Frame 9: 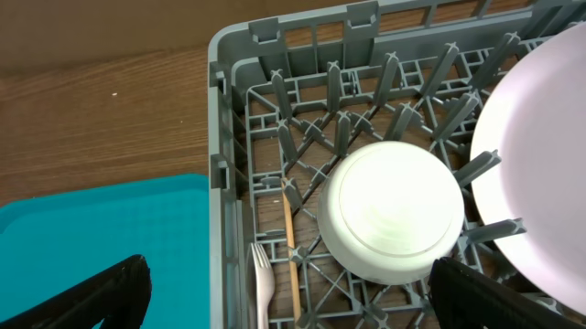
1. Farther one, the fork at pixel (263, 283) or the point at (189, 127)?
point at (189, 127)
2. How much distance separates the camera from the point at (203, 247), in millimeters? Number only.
316
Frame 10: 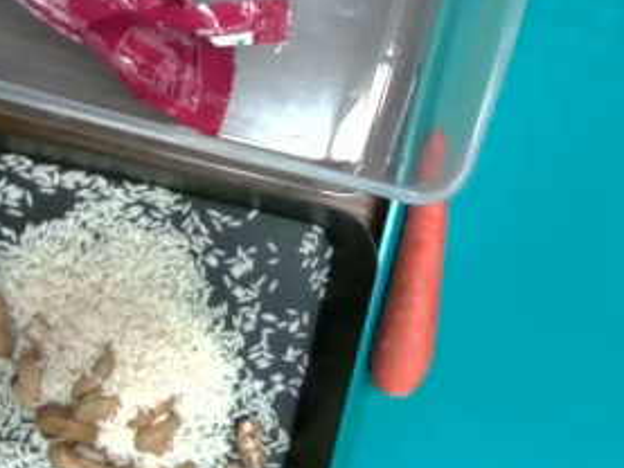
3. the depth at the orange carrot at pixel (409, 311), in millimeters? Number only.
347
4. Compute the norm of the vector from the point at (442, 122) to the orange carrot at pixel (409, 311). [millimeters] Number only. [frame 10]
94
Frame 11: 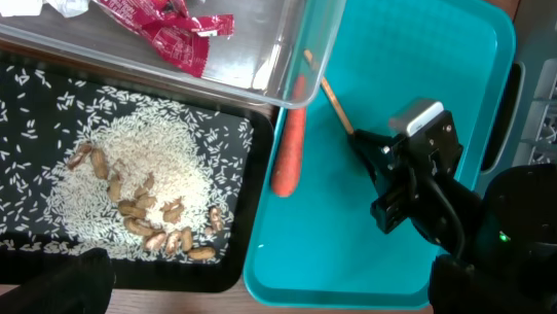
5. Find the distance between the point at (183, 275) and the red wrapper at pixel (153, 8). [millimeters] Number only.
262
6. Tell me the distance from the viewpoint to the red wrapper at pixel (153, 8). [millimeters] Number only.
274
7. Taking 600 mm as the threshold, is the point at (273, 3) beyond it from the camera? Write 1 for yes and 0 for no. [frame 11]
0
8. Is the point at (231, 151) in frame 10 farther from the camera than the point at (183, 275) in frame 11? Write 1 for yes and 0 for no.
0
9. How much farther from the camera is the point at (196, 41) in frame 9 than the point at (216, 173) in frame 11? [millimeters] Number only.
64
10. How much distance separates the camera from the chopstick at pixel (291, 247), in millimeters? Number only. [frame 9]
287
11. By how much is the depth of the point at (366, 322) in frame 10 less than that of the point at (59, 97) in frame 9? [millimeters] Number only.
72
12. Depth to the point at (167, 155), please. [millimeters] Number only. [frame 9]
365
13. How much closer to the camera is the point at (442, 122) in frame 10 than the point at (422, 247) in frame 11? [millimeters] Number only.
164
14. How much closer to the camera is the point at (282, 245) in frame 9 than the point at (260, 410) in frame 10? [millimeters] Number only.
57
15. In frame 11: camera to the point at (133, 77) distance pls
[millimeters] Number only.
308
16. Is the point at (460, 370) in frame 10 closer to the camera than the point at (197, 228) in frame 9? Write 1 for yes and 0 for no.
0
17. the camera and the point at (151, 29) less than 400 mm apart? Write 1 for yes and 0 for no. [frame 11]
1
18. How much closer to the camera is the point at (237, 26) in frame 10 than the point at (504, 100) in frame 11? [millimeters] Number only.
166
